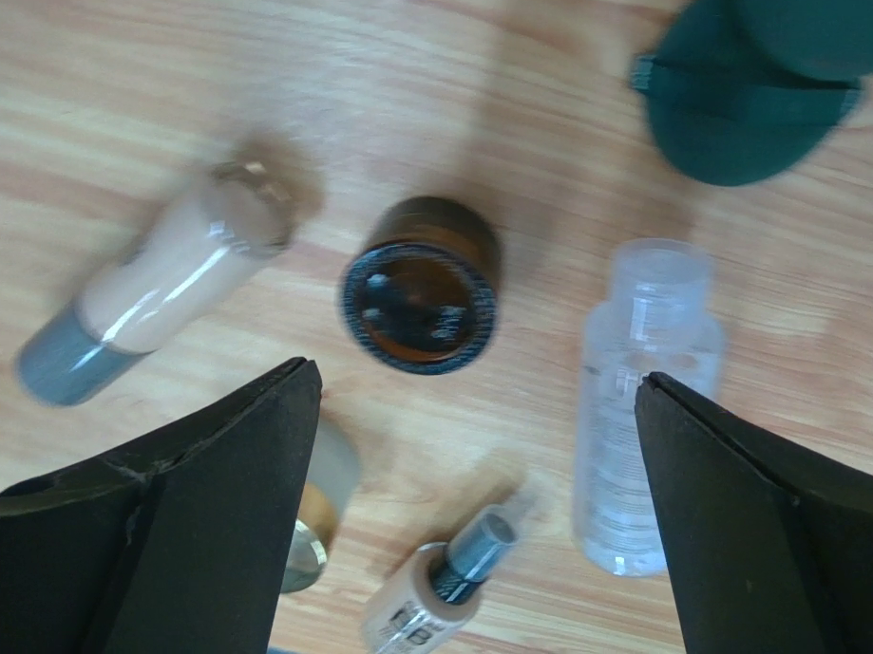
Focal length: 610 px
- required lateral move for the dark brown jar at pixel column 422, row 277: left
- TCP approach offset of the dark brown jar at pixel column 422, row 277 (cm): 3.1
